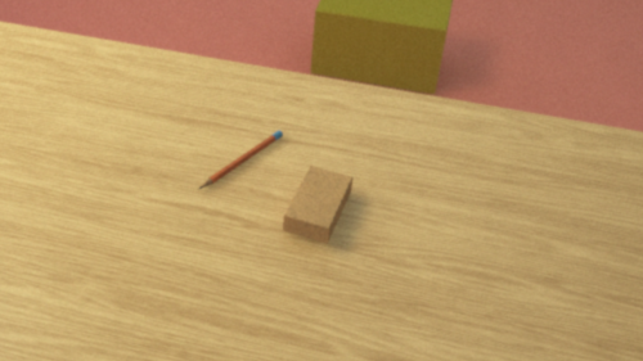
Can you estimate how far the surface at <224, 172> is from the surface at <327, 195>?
Around 108 mm.
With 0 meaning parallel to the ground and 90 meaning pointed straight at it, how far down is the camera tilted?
Around 41 degrees.
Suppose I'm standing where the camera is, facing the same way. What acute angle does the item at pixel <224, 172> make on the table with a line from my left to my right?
Around 52 degrees.
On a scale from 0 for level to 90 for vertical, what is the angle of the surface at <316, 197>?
Around 0 degrees.
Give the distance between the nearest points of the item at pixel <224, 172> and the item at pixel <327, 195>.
Around 62 mm.
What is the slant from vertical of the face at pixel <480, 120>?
Around 90 degrees.
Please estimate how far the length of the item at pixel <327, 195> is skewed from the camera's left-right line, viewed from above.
Around 72 degrees.
